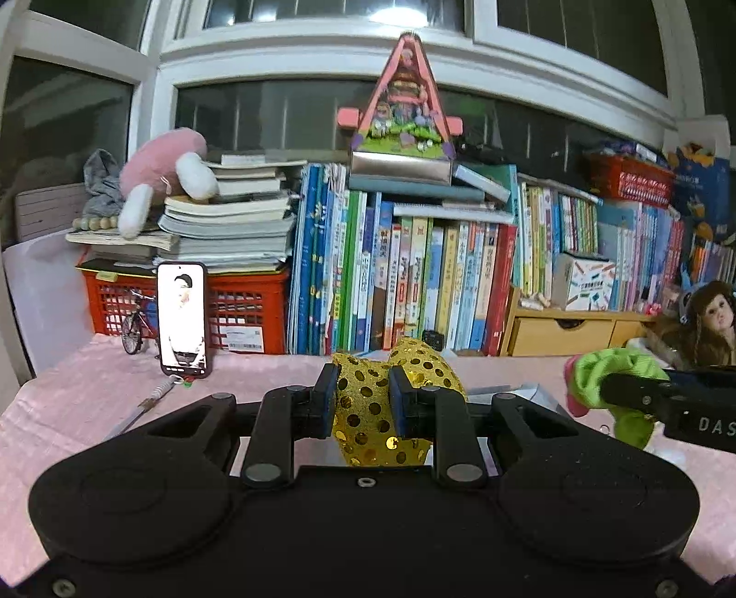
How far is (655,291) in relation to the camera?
57.9cm

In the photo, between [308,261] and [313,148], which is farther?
[313,148]

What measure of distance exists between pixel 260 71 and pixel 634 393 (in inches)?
29.90

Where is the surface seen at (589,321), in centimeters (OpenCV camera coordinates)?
(41.4, 5.8, 53.9)

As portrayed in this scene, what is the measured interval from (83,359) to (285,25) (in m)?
0.72

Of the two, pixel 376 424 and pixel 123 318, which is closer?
pixel 376 424

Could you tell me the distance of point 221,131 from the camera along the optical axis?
2.311ft

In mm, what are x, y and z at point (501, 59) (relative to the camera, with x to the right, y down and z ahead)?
(278, -472, 545)

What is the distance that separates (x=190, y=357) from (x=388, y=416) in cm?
38.5

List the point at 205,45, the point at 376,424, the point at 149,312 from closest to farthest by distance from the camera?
the point at 376,424 < the point at 149,312 < the point at 205,45

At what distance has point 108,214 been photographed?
0.42m

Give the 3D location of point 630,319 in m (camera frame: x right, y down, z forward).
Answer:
(0.538, 0.060, 0.544)

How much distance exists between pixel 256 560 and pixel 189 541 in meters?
0.01

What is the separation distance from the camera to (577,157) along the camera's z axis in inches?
26.41

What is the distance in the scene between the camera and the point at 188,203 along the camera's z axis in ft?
1.39

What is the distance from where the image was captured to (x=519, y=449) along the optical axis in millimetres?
66

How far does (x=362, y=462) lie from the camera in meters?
0.14

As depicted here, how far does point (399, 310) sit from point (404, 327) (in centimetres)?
3.3

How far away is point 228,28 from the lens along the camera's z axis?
530mm

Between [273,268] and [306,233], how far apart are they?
73 millimetres

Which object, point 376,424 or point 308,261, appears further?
point 308,261

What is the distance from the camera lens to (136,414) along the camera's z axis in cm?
32.0

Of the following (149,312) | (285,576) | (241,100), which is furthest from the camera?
(241,100)
